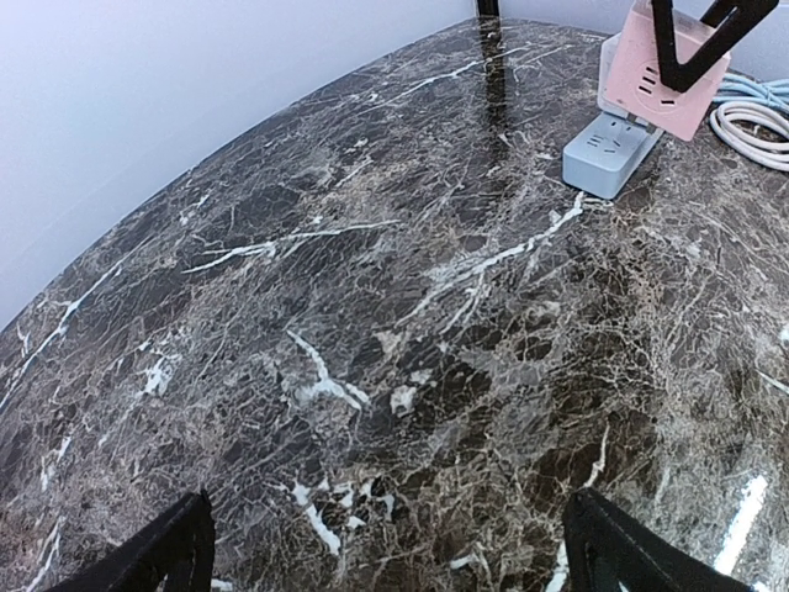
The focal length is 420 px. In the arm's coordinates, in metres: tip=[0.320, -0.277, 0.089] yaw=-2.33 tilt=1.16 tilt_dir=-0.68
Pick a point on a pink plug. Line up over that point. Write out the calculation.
Pink plug: pixel (634, 86)
Going straight down, the gripper lands at: (429, 557)
Error right in the picture ≈ 0.143 m
Error up in the picture ≈ 0.188 m
Picture right, in the arm's axes = (cos(yaw), sin(yaw)) = (cos(-2.33), sin(-2.33)) = (-0.688, -0.725)
Picture up, in the arm's axes = (-sin(yaw), cos(yaw)) = (0.725, -0.688)
Move = error right × picture right + error up × picture up = 0.143 × (-0.688, -0.725) + 0.188 × (0.725, -0.688) = (0.038, -0.233) m
New position = tip + move = (0.320, -0.277) + (0.038, -0.233) = (0.358, -0.510) m
Distance to move = √(0.038² + (-0.233)²) = 0.236 m
Lined up already (within 0.02 m)? 0.236 ≥ 0.02, so no
